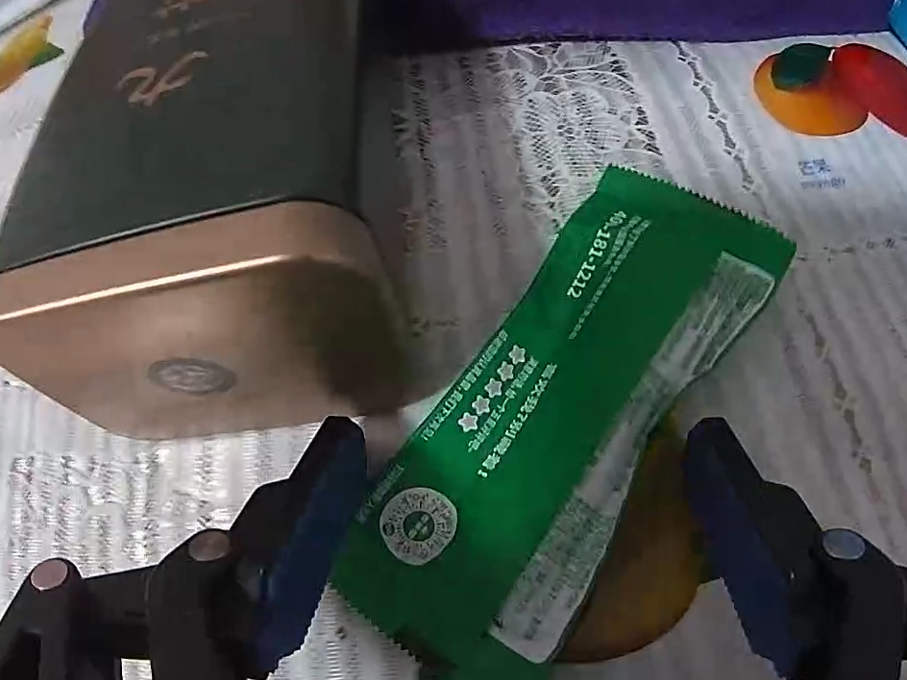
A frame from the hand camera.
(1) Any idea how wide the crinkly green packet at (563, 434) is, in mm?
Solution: roughly 40 mm
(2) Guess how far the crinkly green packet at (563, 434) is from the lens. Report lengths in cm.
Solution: It's roughly 11.2 cm from the lens.
